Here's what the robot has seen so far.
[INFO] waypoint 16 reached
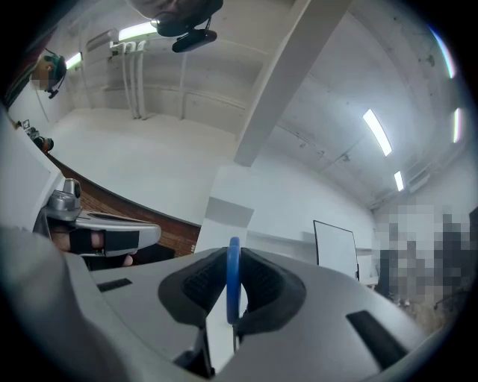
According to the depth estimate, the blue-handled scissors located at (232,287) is 7.8 centimeters from the camera.
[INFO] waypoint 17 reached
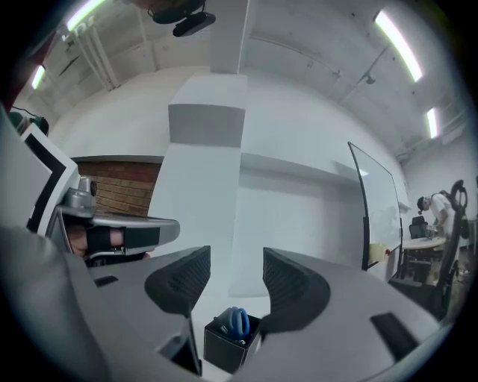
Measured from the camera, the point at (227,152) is 57.0 centimeters away.
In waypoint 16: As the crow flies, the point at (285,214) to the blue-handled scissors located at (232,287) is 136.5 centimeters.
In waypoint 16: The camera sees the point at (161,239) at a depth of 87.9 centimeters.
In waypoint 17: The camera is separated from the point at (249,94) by 83.4 centimeters.
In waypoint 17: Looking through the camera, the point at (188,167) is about 52.2 centimeters away.
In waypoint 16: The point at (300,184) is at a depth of 173.9 centimeters.
